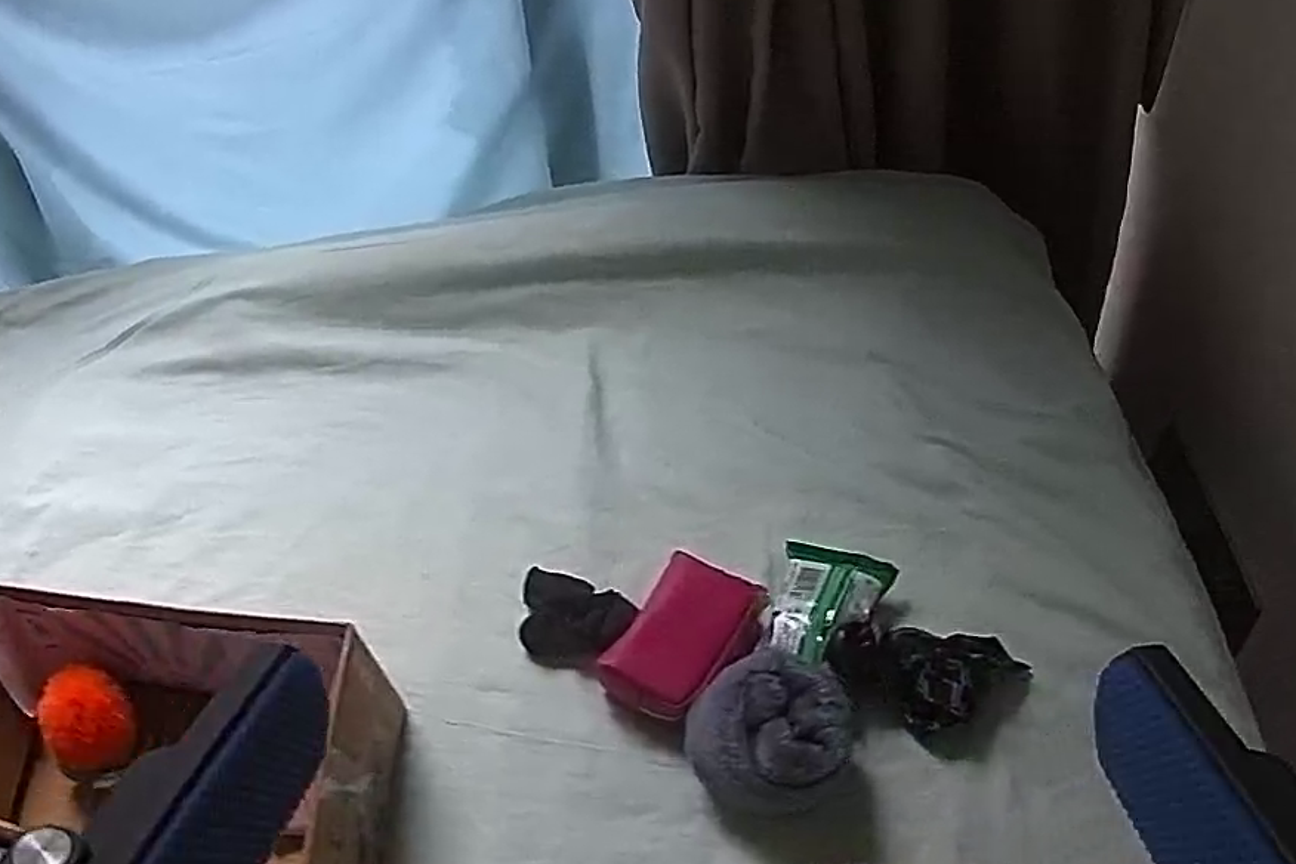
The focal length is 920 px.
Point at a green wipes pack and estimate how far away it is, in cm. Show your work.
Location: (824, 591)
Edge pixels: (771, 595), (866, 615)
Span in pixels = sqrt((866 - 771)^2 + (615 - 595)^2) = 97 px
Physical span: about 5.9 cm
Distance = focal length * physical span / span in pixels = 920 * 5.9 / 97 = 56.0 cm
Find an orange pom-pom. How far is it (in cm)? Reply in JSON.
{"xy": [85, 718], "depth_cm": 44.2}
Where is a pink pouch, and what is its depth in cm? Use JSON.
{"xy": [693, 625], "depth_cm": 51.3}
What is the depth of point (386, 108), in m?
1.04
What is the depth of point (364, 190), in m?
1.11
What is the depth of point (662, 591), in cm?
52.9
